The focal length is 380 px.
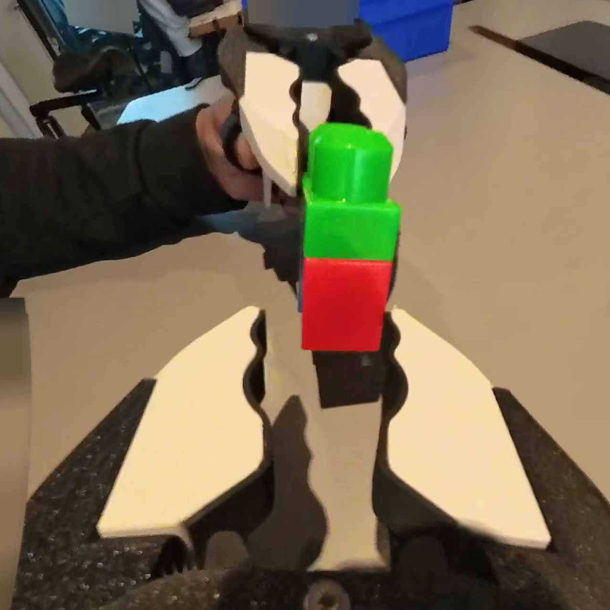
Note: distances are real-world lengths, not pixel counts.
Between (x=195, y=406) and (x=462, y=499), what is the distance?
5.6cm

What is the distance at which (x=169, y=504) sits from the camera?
0.063 meters

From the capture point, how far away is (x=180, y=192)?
319 mm

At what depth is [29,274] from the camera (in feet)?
1.165

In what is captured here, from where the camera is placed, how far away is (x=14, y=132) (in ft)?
9.431

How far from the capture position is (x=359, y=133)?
0.437ft

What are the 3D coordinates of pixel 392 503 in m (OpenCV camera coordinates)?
(0.017, 0.038, 0.068)

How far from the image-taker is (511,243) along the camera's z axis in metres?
0.256

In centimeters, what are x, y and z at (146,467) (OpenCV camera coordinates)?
(-2.9, 3.0, 6.9)

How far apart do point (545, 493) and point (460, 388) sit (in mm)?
28

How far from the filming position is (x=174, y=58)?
1976mm

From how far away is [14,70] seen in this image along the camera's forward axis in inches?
118.38

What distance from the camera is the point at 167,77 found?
321.5 centimetres

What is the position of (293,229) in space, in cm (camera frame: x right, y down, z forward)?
(-0.8, -6.1, 33.1)

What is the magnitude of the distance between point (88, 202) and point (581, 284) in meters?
0.351
